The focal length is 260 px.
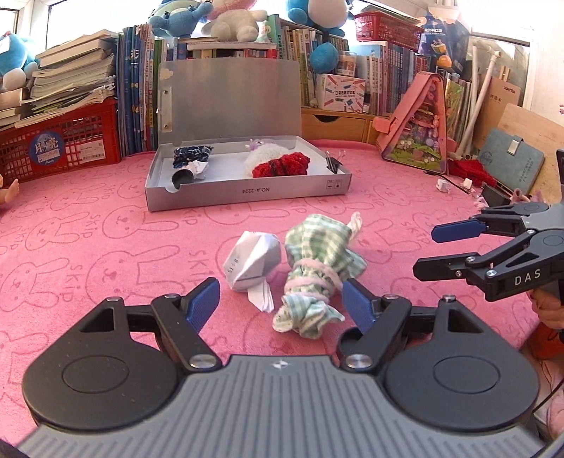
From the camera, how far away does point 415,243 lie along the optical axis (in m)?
0.308

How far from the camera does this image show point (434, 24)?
60.2cm

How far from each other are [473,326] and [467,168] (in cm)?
64.8

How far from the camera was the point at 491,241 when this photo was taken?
32.8 cm

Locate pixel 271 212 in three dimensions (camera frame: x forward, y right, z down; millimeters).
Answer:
(338, -13, -11)

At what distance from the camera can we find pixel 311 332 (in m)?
0.173

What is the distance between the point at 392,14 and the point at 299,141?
524mm

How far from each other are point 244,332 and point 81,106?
45.5 cm

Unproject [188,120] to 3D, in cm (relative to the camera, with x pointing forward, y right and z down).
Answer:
(49.2, -19.3, -20.9)

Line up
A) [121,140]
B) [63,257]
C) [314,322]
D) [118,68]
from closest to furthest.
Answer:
[314,322] < [63,257] < [118,68] < [121,140]

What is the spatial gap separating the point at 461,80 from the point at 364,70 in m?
0.378

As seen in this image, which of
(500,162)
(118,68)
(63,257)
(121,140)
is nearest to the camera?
(63,257)

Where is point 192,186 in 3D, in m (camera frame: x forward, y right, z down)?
(0.318, -0.112, -0.044)

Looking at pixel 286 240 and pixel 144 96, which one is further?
pixel 144 96

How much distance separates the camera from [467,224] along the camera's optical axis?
0.204 m

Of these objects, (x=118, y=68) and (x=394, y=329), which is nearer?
(x=394, y=329)

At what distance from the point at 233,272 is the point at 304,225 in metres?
0.070

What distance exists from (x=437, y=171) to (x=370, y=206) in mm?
338

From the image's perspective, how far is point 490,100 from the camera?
60.6cm

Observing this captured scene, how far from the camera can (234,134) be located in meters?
0.536

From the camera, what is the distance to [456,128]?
71.3 cm

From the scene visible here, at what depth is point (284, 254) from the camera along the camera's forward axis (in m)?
0.268

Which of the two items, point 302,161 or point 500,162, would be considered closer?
point 302,161
